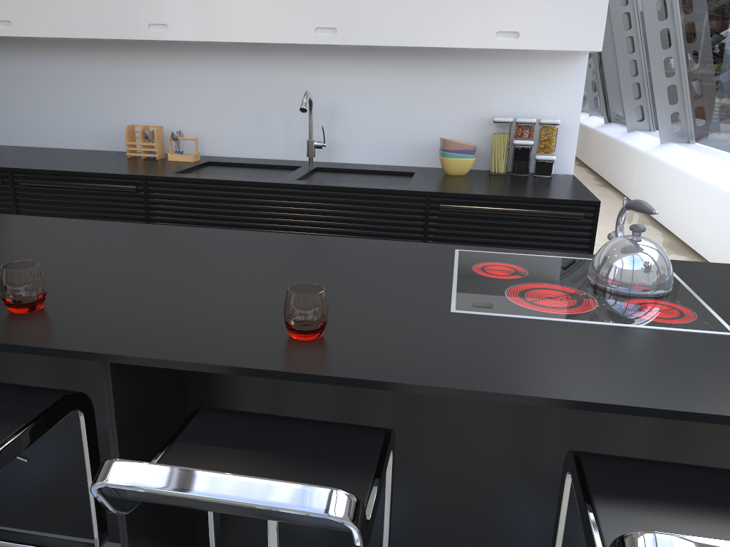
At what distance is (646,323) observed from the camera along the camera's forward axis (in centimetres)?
147

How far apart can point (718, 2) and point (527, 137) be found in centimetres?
337

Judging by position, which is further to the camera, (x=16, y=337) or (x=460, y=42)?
(x=460, y=42)

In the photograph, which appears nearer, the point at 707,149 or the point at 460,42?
the point at 460,42

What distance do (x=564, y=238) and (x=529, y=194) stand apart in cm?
26

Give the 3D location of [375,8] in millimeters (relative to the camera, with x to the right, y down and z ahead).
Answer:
(53, -1362, 3243)

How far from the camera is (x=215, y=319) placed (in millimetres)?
1414

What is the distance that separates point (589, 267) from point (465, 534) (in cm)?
79

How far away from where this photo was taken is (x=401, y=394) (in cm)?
152

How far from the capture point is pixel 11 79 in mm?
4024

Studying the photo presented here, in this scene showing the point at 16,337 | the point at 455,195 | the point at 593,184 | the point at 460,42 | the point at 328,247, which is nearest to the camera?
the point at 16,337

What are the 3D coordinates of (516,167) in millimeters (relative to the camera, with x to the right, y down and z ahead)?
(849, -597, 3544)

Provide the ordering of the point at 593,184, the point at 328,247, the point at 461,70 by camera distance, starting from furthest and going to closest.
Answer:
the point at 593,184 > the point at 461,70 > the point at 328,247

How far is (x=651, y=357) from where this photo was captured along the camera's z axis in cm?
129

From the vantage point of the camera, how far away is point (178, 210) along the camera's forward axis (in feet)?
10.7

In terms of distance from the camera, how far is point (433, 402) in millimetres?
1514

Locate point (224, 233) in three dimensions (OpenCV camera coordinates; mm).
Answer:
(-475, -134, 2135)

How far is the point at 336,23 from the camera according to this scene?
3.29 m

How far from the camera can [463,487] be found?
1572 mm

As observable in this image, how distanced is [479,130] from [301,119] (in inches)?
41.7

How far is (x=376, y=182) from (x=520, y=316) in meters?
1.94

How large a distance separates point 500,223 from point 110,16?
7.88 feet

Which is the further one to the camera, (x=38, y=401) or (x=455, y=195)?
(x=455, y=195)
